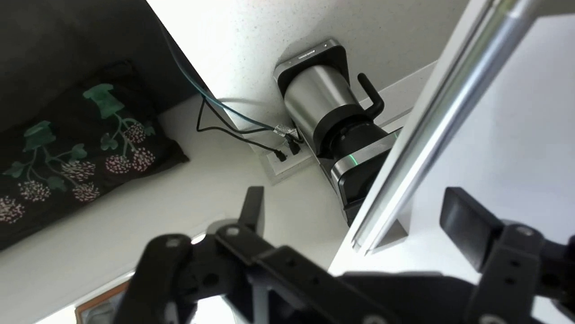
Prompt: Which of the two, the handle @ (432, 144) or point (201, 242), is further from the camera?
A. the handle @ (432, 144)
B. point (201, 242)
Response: A.

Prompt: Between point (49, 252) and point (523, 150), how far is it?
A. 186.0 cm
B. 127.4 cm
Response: B.

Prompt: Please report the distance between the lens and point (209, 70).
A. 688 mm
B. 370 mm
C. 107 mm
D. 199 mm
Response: A.

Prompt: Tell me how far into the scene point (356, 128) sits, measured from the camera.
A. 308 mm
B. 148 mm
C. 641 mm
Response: C.

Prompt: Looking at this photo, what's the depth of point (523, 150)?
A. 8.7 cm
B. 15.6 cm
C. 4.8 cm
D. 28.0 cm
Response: B.

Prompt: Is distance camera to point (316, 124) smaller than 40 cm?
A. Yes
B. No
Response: B.

